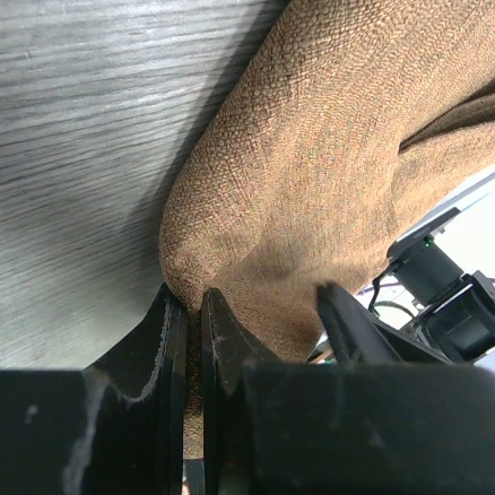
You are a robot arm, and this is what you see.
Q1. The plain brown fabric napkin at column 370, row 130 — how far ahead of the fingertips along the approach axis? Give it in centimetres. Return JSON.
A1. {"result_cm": 4.0}

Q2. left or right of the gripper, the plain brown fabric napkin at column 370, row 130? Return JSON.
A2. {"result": "right"}

